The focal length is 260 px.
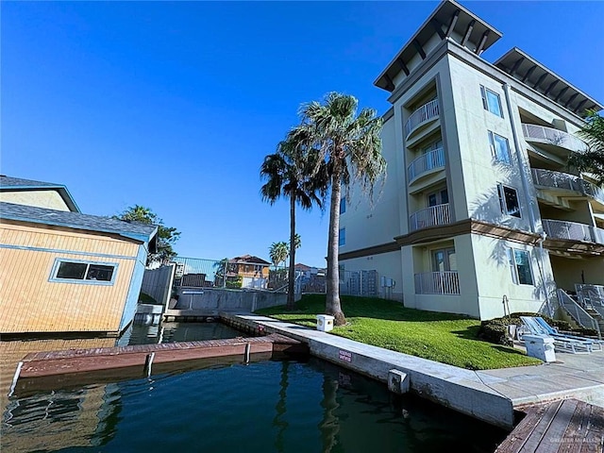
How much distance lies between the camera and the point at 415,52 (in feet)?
63.1

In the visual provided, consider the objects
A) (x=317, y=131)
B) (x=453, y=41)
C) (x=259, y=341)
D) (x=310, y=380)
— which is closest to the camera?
(x=310, y=380)

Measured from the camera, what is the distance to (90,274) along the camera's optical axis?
10.4m

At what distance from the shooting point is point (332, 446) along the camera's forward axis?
3773 mm

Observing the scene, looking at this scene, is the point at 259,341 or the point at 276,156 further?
the point at 276,156

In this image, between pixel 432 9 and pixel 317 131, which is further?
pixel 432 9

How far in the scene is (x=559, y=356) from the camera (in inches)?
320

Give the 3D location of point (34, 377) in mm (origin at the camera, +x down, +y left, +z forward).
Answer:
(3234, 5713, 5570)

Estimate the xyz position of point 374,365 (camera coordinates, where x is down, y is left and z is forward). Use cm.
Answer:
(350, -182, 657)

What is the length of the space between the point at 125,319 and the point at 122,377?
19.8 feet

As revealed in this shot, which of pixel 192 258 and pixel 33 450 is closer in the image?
pixel 33 450

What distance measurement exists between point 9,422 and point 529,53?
31.7 m

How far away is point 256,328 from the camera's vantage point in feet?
39.8

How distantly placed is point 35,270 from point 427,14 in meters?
25.1

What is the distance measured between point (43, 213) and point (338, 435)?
528 inches

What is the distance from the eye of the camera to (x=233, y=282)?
19.8 metres

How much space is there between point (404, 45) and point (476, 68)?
17.3ft

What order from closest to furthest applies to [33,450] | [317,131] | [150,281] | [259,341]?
[33,450], [259,341], [317,131], [150,281]

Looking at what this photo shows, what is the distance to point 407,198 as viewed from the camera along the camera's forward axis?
55.6 ft

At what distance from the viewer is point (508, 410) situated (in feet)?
13.6

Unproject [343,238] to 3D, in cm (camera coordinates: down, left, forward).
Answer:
(110, -391, 2427)

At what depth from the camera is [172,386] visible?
19.1 ft

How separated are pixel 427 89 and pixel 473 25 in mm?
5446
